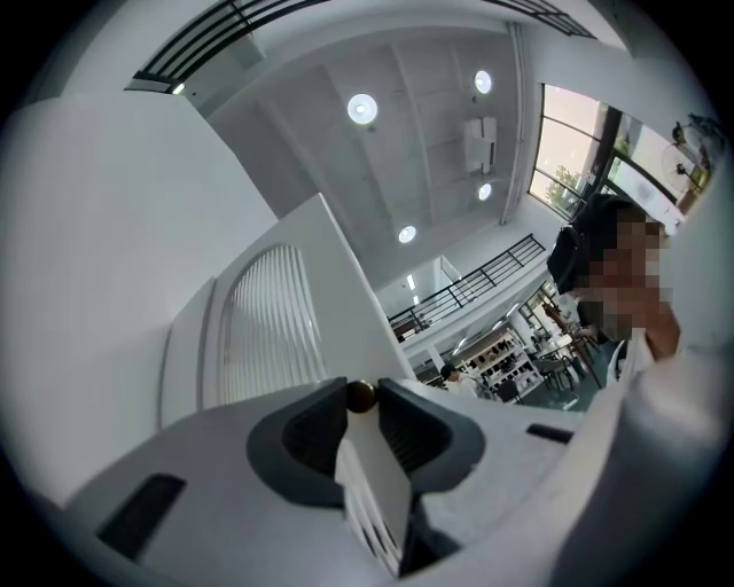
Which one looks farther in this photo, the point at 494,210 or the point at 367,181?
the point at 494,210

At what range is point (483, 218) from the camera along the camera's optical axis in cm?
545.5

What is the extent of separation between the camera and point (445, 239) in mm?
5862

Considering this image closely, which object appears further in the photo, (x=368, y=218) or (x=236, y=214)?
(x=368, y=218)

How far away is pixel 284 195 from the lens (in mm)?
3475

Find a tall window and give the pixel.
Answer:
[571, 159]

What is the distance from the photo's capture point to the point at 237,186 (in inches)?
39.79

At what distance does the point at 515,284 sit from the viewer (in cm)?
409.4

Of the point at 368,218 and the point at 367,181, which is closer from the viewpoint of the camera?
the point at 367,181

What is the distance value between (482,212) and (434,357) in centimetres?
561.3

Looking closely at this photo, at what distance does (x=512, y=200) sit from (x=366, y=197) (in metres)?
5.002

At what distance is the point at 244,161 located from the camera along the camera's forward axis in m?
2.547

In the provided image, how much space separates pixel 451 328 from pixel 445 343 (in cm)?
68.4

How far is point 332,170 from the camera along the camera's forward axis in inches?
136.55

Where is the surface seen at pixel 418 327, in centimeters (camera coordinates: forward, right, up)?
(518.2, 160.1, -100.5)

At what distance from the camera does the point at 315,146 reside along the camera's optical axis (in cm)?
295.8

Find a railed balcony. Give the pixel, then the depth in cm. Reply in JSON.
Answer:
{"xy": [475, 272], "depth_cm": 522.7}

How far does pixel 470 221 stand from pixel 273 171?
646.1 centimetres

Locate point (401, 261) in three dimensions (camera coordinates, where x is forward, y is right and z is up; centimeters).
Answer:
(610.6, 128.8, 119.3)
